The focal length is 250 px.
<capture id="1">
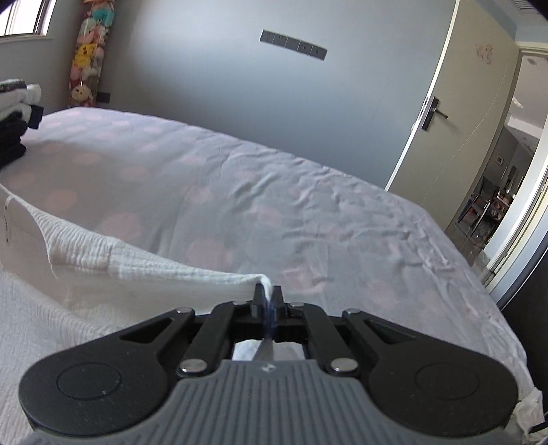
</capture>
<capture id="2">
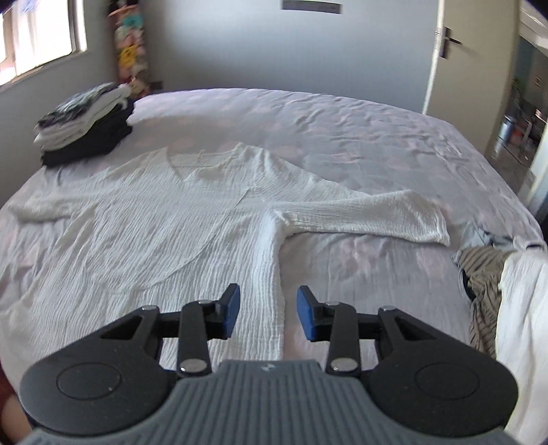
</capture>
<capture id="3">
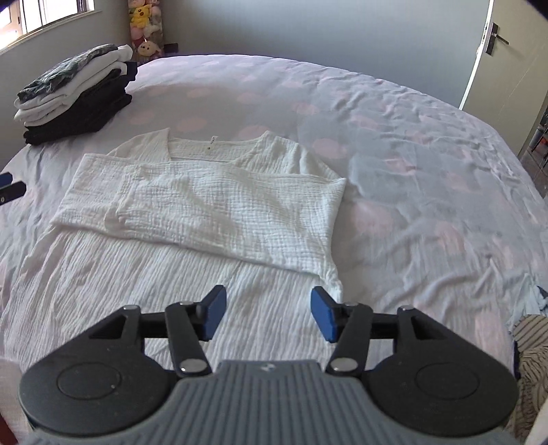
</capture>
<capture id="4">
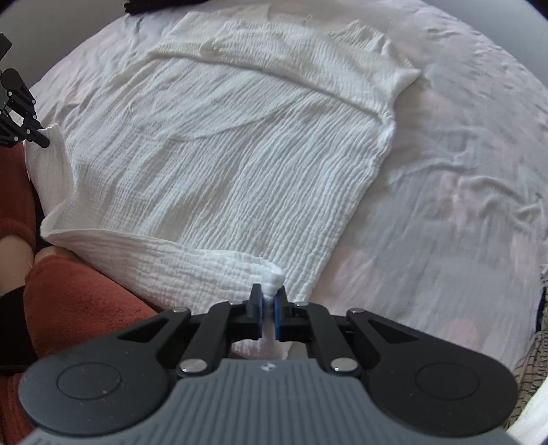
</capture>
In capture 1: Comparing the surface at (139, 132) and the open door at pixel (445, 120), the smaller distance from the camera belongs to the surface at (139, 132).
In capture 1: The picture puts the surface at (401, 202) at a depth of 3.1 ft.
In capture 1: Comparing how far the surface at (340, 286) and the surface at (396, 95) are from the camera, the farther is the surface at (396, 95).
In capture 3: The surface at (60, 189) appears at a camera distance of 1.3 ft.
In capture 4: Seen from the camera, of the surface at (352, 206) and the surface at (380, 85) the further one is the surface at (380, 85).
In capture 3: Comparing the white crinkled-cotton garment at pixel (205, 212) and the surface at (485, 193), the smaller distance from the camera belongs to the white crinkled-cotton garment at pixel (205, 212).
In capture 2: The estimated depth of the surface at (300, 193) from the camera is 1.7 ft.
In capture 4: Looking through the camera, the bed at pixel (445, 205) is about 0.8 ft away.
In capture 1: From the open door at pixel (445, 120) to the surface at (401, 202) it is 3.3 ft.
